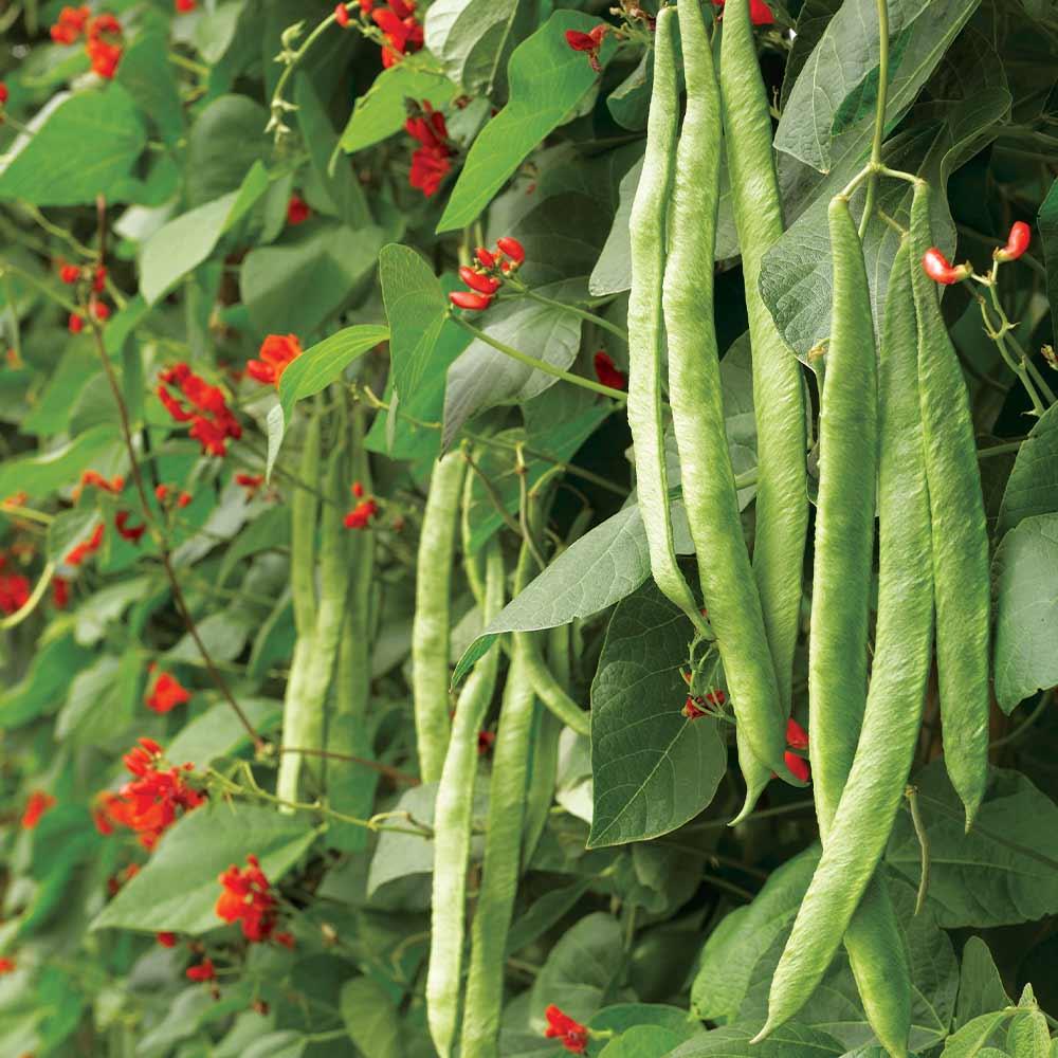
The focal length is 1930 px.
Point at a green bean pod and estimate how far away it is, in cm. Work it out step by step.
Position in the image: (953, 535)
Edge pixels: (922, 181), (969, 826)
Size in the image = √((969 − 922)² + (826 − 181)²) = 647 px
Real size ≈ 20.5 cm
Distance from the camera = focal length × real size / size in the image = 1930 × 20.5 / 647 = 61.2 cm
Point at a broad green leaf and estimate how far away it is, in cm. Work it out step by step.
Position in the image: (648, 727)
Edge pixels: (648, 583), (650, 837)
Size in the image = √((650 − 648)² + (837 − 583)²) = 254 px
Real size ≈ 9.6 cm
Distance from the camera = focal length × real size / size in the image = 1930 × 9.6 / 254 = 72.9 cm
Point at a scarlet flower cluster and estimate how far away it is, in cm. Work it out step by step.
Position in the image: (147, 796)
Edge pixels: (111, 833), (185, 764)
Size in the image = √((185 − 111)² + (833 − 764)²) = 101 px
Real size ≈ 4.9 cm
Distance from the camera = focal length × real size / size in the image = 1930 × 4.9 / 101 = 93.6 cm
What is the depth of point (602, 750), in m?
0.720
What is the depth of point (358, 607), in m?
1.017
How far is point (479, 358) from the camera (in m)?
0.807
